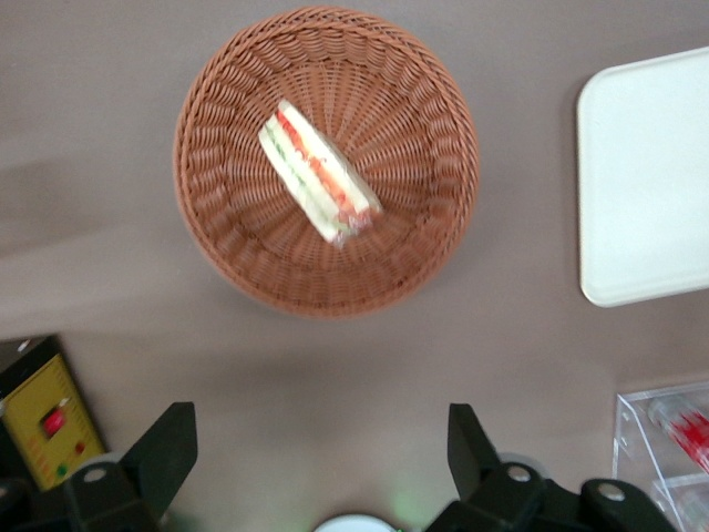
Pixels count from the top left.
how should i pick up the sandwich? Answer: grip it gently by its sides so you don't squash the bread or filling.
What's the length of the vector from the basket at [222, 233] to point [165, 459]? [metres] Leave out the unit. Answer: 0.350
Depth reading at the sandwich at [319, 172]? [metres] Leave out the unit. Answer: 0.369
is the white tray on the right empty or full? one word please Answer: empty
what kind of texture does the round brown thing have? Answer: it has a woven, wicker-like texture.
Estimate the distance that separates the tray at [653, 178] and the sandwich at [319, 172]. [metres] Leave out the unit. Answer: 0.376
